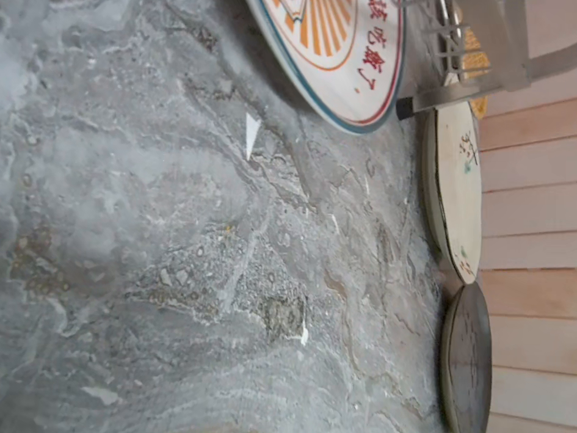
### Now determine: the point at 65,374 or the point at 560,272, which is farther from the camera?
(1) the point at 65,374
(2) the point at 560,272
2

### Is it more than 23 cm from the camera to the point at 89,332?
(1) Yes
(2) No
2

### The point at 183,422 is less than 7 cm from camera, true?
(1) No
(2) Yes
1

### What's the z-distance of the point at 100,77 from the camera?
(1) 113.5 cm
(2) 11.7 cm
(3) 53.2 cm
(4) 24.9 cm
2

### hey which is further back, the point at 520,164 or the point at 165,109
(1) the point at 520,164
(2) the point at 165,109
1

